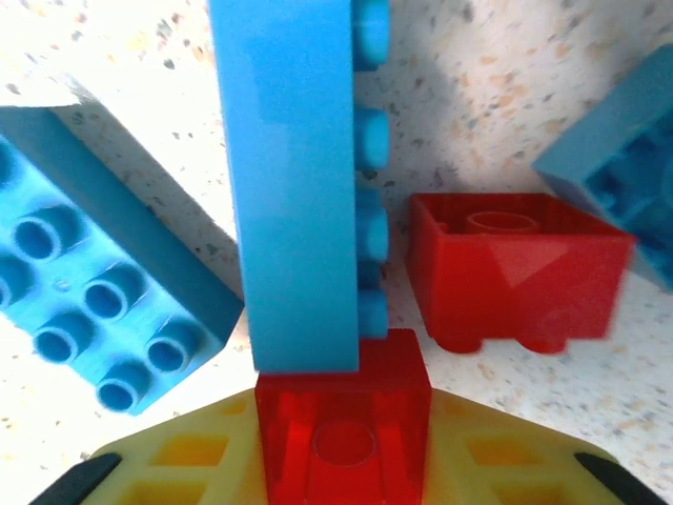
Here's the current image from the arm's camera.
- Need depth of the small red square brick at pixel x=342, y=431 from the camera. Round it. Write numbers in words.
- three inches
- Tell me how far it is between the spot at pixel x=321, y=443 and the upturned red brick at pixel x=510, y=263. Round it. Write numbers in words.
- two inches
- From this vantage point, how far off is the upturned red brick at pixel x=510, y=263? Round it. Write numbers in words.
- three inches
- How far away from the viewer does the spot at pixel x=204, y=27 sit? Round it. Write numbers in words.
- three inches
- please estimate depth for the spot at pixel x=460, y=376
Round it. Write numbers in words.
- four inches
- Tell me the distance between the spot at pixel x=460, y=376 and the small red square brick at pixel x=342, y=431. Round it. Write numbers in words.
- two inches
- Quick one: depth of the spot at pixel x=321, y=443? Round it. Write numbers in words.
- three inches
